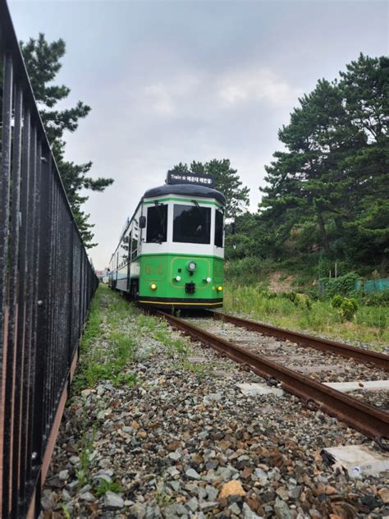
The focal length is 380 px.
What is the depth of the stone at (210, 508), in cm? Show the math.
Opposite edges: (199, 506), (219, 506)
Physical size ≈ 9.1 cm
Apparent size = 219 − 199 = 20 px
Distance = focal length × physical size / apparent size = 380 × 9.1 / 20 = 172.9 cm
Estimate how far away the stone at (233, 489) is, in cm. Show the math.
Opposite edges: (219, 493), (245, 493)
Physical size ≈ 13.0 cm
Apparent size = 245 − 219 = 26 px
Distance = focal length × physical size / apparent size = 380 × 13.0 / 26 = 190.0 cm
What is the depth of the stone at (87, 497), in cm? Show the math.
Opposite edges: (79, 494), (95, 499)
Physical size ≈ 8.4 cm
Apparent size = √((95 − 79)² + (499 − 494)²) = 17 px
Distance = focal length × physical size / apparent size = 380 × 8.4 / 17 = 187.8 cm
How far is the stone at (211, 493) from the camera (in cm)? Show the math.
Opposite edges: (210, 485), (210, 501)
Physical size ≈ 7.8 cm
Apparent size = 501 − 485 = 16 px
Distance = focal length × physical size / apparent size = 380 × 7.8 / 16 = 185.2 cm
